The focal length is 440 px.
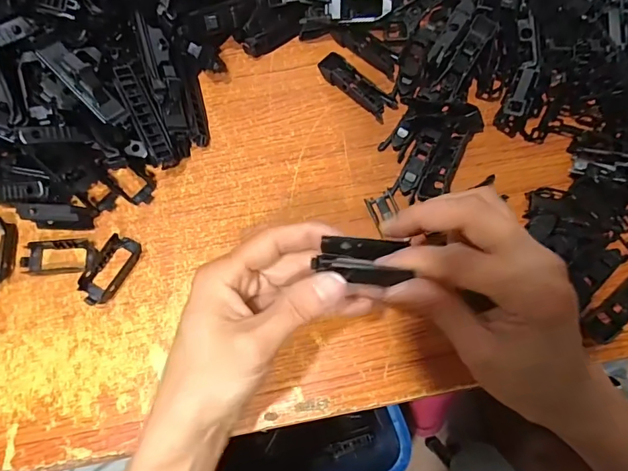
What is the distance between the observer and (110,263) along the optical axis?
0.316m

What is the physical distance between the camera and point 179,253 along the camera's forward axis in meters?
0.321

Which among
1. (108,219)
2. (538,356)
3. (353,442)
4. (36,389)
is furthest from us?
(353,442)

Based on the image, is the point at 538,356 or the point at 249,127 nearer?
the point at 538,356

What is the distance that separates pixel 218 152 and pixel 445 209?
7.75 inches

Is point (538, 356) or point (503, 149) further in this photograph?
point (503, 149)

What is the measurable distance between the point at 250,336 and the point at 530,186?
24.4cm

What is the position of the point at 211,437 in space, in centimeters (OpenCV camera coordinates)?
(-5.2, 10.3, 22.5)

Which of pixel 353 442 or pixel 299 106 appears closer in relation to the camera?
pixel 299 106

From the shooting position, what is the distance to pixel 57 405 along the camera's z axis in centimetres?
29.0

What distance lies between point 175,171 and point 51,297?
12.4cm

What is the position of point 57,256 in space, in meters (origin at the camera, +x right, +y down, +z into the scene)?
(-0.183, 0.015, 0.316)

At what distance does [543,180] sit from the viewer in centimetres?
33.2

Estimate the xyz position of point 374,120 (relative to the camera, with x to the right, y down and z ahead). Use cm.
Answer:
(4.8, -9.1, 35.0)

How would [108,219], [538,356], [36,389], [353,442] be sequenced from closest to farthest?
[538,356] → [36,389] → [108,219] → [353,442]

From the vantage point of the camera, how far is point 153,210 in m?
0.330

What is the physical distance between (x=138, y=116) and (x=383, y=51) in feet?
0.647

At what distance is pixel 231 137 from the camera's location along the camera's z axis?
1.140ft

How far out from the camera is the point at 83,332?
0.304 metres

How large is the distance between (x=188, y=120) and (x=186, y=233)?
8.6 centimetres

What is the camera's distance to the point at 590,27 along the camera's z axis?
0.329 meters

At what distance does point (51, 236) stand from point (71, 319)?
0.064 meters

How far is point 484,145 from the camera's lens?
0.341 meters
